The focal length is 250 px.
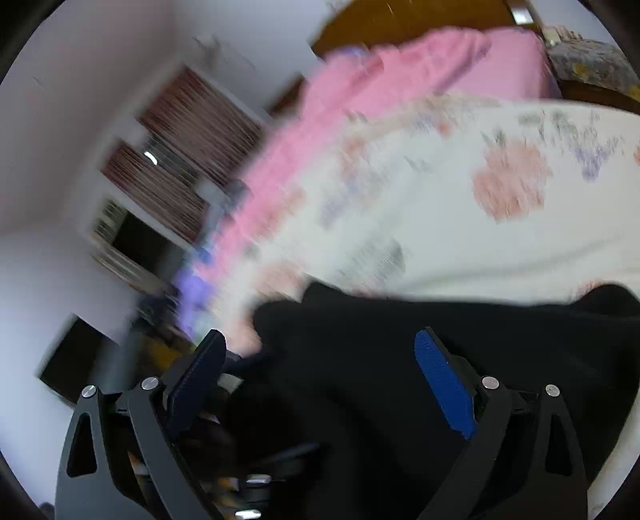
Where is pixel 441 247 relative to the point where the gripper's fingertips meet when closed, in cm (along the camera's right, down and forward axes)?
(10.5, -5.3, 7.2)

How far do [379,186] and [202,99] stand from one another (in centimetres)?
456.8

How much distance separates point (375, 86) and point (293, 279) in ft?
3.184

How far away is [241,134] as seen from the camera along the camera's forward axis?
3.817 meters

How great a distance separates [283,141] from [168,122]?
11.303 ft

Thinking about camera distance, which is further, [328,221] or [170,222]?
[170,222]

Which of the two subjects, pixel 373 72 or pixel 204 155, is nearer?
pixel 373 72

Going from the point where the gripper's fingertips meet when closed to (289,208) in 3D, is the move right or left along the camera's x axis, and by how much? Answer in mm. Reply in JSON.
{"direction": "left", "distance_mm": 70}

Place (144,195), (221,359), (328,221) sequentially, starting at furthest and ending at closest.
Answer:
(144,195), (328,221), (221,359)

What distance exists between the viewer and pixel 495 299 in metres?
0.142

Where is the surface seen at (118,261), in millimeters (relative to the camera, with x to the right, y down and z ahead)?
(-3450, -59, 3136)

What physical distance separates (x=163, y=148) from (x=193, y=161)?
0.627 m

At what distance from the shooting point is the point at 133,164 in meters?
2.986

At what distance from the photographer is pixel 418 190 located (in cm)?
26.3

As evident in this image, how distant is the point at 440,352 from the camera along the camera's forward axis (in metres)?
0.083

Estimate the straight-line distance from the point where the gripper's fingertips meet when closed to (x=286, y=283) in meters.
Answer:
0.246

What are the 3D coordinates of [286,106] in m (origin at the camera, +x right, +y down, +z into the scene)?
(-0.512, -2.299, 3.022)

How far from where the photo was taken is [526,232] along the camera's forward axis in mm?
142

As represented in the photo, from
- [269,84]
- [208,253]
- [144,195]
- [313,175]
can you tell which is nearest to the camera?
[313,175]

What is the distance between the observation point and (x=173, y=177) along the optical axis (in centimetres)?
343.8

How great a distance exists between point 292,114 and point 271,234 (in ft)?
10.274

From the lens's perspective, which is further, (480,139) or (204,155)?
(204,155)

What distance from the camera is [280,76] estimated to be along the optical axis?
238.2 cm

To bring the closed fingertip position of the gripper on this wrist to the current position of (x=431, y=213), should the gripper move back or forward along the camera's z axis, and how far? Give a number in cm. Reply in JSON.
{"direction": "forward", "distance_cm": 10.0}

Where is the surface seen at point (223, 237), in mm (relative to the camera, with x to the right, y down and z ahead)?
(-386, -110, 915)

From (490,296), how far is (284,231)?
0.388 meters

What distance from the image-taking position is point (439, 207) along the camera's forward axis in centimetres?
22.5
